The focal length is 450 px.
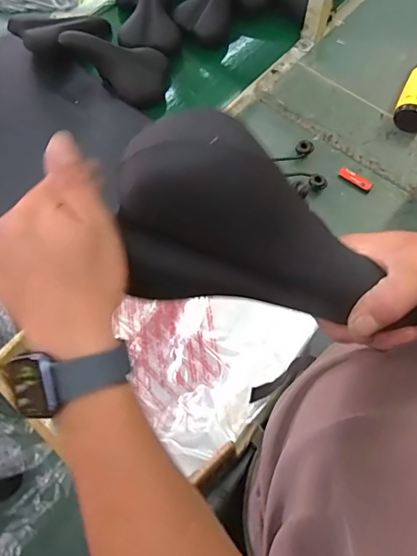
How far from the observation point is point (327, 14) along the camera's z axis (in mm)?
1032

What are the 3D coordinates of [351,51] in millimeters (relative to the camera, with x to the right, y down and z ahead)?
(371, -587, 1106)

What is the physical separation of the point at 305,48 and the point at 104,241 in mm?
1036

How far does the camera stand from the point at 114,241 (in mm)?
289

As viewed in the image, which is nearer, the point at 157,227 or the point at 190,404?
the point at 157,227

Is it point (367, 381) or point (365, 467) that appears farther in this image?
point (367, 381)

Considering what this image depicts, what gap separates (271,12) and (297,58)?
0.183m

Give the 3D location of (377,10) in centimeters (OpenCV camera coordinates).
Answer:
(44.7, -70.6, 111.2)

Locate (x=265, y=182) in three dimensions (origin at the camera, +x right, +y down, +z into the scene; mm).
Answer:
(36, -62, 285)

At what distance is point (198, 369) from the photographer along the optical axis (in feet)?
2.533

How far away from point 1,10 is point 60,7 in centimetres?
17.9

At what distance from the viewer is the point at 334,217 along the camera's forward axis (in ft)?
3.130

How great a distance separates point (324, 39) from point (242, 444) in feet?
3.215

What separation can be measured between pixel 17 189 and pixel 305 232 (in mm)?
877

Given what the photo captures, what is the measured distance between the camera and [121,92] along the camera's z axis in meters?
1.048

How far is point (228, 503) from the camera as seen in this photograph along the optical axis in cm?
76.2

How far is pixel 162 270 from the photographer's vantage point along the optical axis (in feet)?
1.075

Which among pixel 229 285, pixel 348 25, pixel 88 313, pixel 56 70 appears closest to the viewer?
pixel 88 313

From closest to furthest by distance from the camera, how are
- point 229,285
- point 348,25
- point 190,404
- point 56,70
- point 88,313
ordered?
point 88,313
point 229,285
point 190,404
point 56,70
point 348,25

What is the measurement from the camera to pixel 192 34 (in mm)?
1093

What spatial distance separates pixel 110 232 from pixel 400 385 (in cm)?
21.4

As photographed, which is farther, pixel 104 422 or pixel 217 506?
pixel 217 506

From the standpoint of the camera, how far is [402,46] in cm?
111.2
